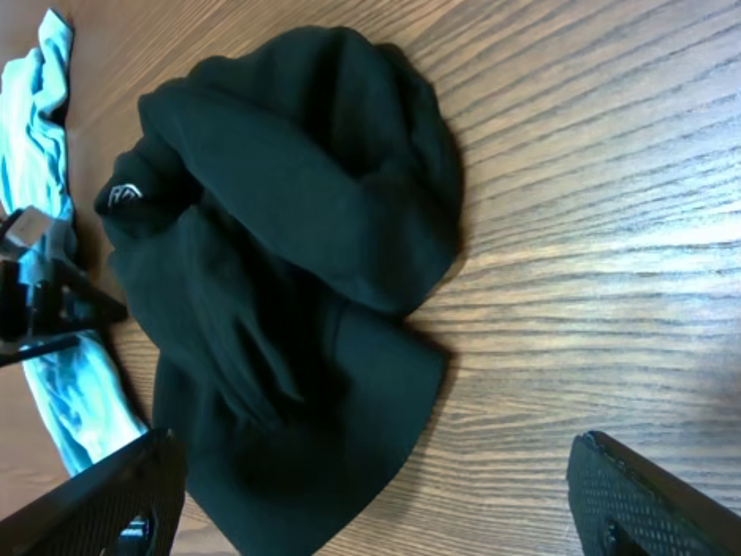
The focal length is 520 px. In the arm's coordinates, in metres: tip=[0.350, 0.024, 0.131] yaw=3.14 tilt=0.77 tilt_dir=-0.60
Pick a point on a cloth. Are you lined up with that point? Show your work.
Cloth: at (279, 198)
Where the gripper would land if lowered straight down: (597, 348)
Gap right in the image ≈ -0.111 m
Gap up in the image ≈ 0.061 m
Image right, in the arm's axes = (cos(yaw), sin(yaw)) = (cos(3.14), sin(3.14)) = (-1.000, 0.002)
Image up, in the arm's axes = (-sin(yaw), cos(yaw)) = (-0.002, -1.000)
Move = gap right * image right + gap up * image up = -0.111 * (-1.000, 0.002) + 0.061 * (-0.002, -1.000) = (0.111, -0.061) m
Target = tip + move = (0.350, 0.024) + (0.111, -0.061) = (0.461, -0.037) m
Length of the move = sqrt(0.111^2 + (-0.061)^2) = 0.127 m
Lined up (within 0.02 m)? 0.127 >= 0.02, so no
